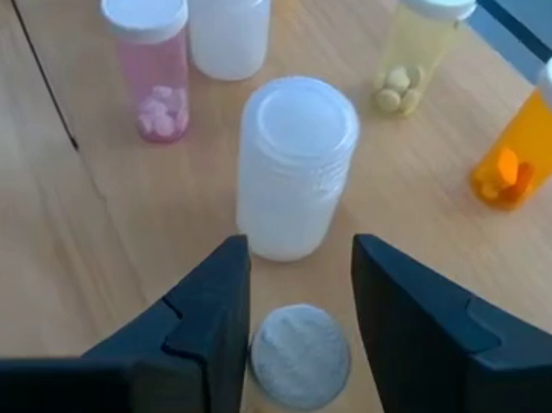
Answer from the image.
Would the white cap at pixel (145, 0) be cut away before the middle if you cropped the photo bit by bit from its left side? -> Yes.
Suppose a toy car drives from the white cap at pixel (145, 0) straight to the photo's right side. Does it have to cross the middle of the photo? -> Yes.
